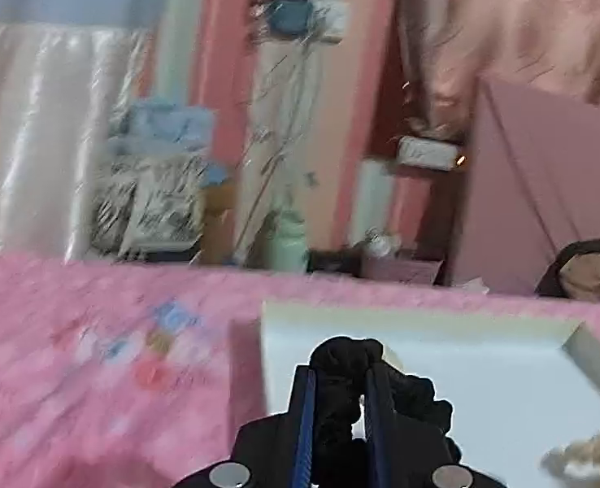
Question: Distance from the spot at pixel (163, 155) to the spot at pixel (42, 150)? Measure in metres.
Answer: 0.251 metres

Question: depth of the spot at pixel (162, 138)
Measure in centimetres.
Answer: 102.3 centimetres

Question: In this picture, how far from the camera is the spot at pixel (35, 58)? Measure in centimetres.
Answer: 48.9 centimetres

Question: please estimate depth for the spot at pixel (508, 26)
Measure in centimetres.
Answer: 107.5 centimetres

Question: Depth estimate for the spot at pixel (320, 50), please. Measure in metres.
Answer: 1.097 metres

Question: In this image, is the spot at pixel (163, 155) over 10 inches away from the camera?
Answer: Yes

